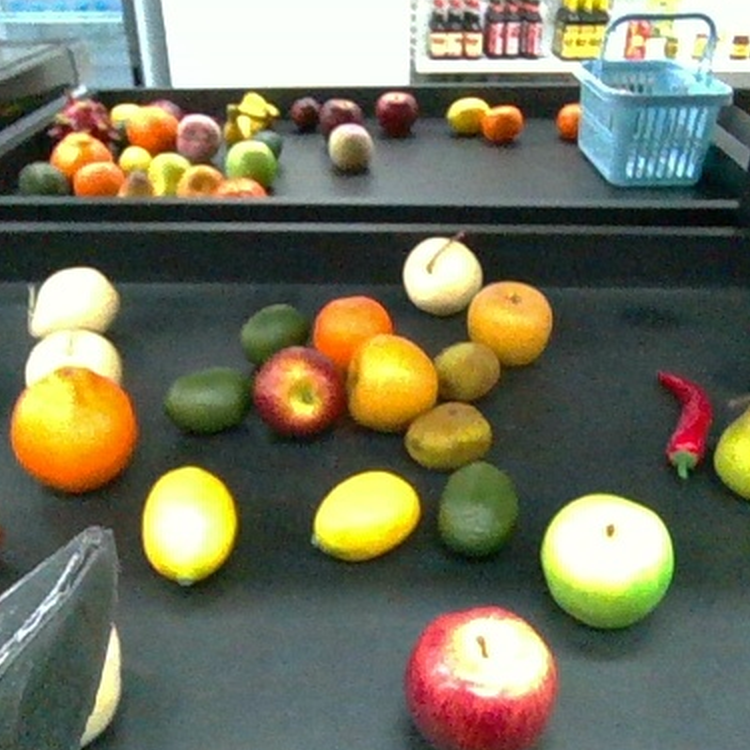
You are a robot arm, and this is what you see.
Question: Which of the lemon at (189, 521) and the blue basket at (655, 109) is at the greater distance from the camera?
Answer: the blue basket

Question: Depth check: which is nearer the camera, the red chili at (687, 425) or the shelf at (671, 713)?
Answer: the shelf

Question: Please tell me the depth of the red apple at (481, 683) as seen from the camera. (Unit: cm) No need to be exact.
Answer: 45 cm

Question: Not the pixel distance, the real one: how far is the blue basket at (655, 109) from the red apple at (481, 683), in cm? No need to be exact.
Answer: 124 cm

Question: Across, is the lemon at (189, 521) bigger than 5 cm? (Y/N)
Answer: Y

